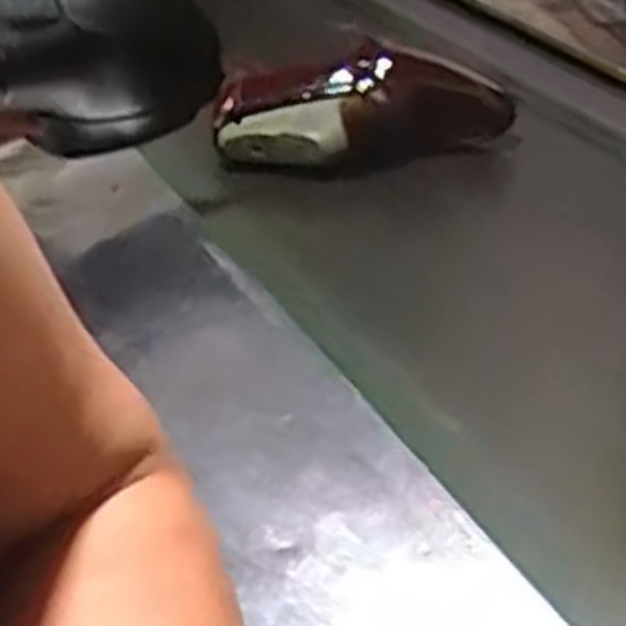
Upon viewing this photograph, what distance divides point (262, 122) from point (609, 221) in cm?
31.6

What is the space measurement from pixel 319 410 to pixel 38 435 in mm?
366

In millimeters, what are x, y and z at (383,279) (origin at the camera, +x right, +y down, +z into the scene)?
(62, -29, 972)

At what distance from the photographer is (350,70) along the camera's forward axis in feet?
3.13

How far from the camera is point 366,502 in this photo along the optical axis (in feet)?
1.98

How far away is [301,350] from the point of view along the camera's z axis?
2.351 ft

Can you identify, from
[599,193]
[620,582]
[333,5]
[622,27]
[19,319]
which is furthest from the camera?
[333,5]

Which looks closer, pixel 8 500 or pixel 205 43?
pixel 8 500

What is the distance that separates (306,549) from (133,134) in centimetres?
41.2

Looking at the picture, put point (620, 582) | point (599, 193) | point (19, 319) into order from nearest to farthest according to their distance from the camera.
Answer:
1. point (19, 319)
2. point (620, 582)
3. point (599, 193)

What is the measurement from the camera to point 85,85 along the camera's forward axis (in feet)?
2.67

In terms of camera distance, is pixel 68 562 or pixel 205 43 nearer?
pixel 68 562

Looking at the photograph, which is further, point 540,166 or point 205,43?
point 540,166

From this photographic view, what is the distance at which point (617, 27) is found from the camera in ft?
3.72

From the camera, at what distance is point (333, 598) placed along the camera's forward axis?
55.7 centimetres

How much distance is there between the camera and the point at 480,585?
1.809 feet

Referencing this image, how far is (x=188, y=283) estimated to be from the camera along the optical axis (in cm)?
80.3

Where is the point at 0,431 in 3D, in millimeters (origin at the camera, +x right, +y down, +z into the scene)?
(-82, 31, 300)

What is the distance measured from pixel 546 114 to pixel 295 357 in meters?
0.50

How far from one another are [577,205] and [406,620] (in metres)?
0.54

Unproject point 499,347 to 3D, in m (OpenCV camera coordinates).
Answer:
(0.153, 0.029, 0.909)

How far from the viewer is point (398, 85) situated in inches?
38.34

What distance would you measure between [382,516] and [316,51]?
86.4 cm
